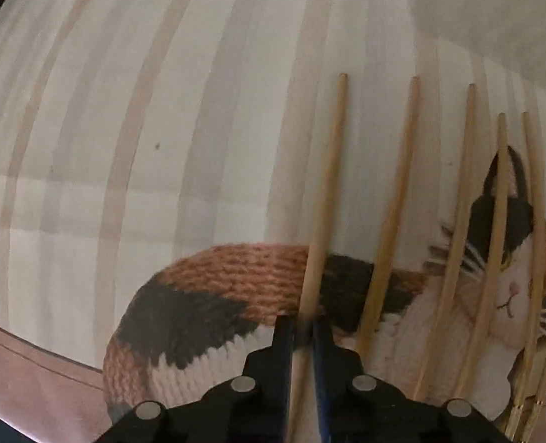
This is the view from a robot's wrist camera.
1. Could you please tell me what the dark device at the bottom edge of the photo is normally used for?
Grasping and holding objects.
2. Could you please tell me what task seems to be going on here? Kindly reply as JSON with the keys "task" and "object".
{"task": "picking up or placing one of several thin sticks with a gripper", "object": "thin wooden-looking stick"}
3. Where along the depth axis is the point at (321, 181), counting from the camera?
14.1 cm
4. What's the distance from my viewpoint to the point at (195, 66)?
14.7 cm
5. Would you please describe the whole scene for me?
Several thin, light brown sticks are spread out over a pale striped surface printed with a picture of a cat. A dark gripper reaches in from the bottom edge, with its fingers around or close to one of the sticks. A pinkish area shows at the lower left.
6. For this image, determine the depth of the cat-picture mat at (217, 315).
13.3 cm
